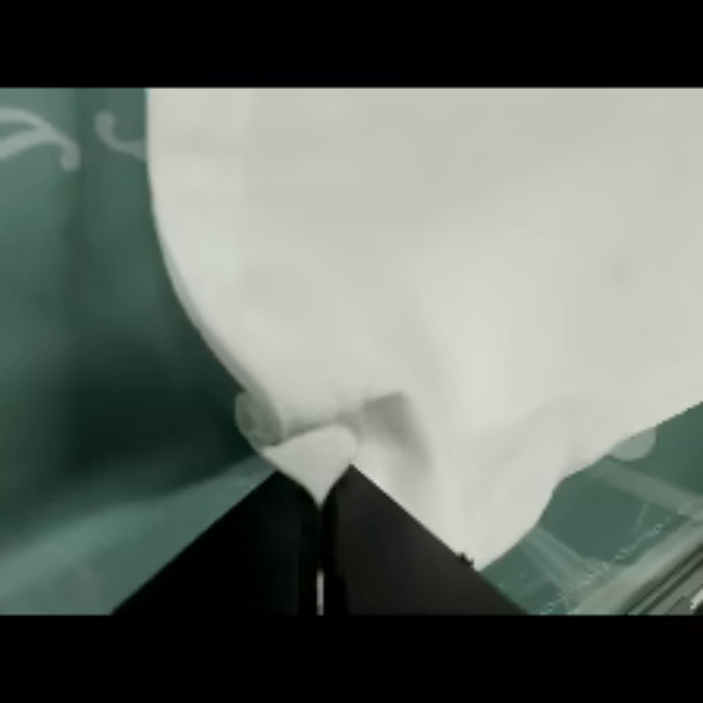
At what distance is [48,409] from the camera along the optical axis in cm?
11.8

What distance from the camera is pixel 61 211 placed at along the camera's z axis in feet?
0.345

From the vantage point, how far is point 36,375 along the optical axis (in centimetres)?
11.4

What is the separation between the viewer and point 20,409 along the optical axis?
115 mm

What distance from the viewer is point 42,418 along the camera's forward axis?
0.387ft

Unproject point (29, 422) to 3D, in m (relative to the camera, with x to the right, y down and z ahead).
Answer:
(-0.046, 0.009, 0.117)

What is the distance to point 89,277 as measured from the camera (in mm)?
112

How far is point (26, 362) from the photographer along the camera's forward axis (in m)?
0.113

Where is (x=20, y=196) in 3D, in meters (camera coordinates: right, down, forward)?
(-0.041, -0.022, 0.101)

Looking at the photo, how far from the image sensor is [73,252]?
0.109 metres

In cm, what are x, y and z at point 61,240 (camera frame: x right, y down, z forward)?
(-3.8, -1.8, 10.7)

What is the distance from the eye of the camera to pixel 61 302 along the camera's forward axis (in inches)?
4.38
